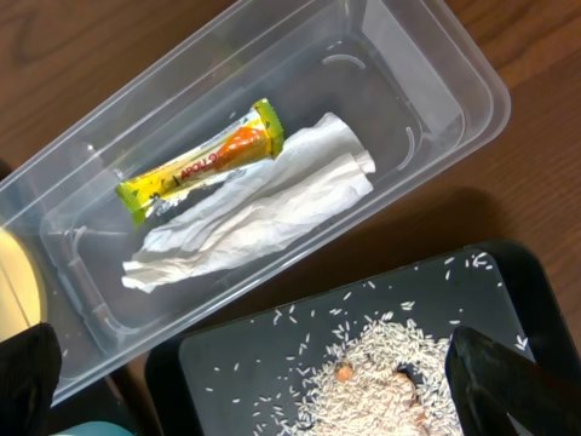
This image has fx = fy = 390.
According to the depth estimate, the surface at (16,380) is 7.4 cm from the camera.
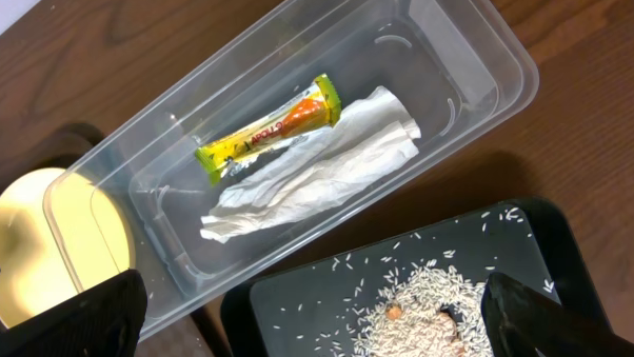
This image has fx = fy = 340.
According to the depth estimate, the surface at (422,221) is 29.4 cm from the camera.
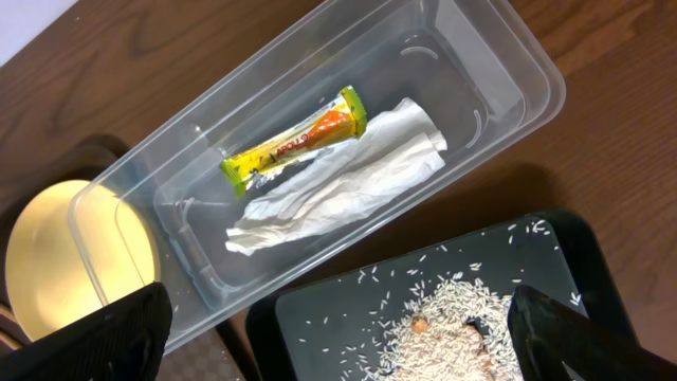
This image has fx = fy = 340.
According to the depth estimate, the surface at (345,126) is 28.8 cm from the camera.
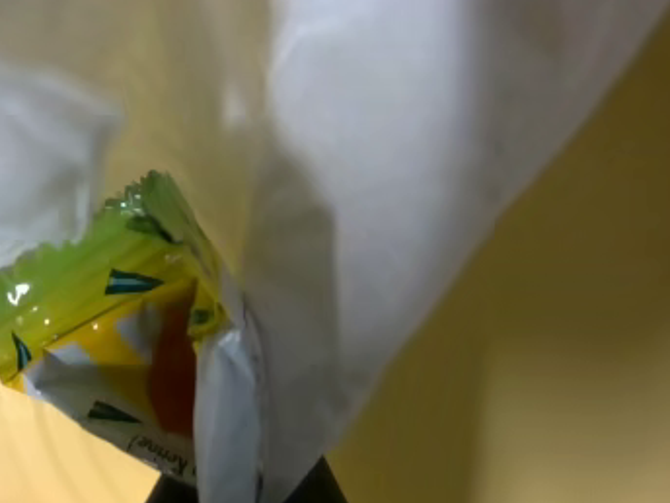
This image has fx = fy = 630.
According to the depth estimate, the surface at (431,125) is 10.4 cm from the camera.
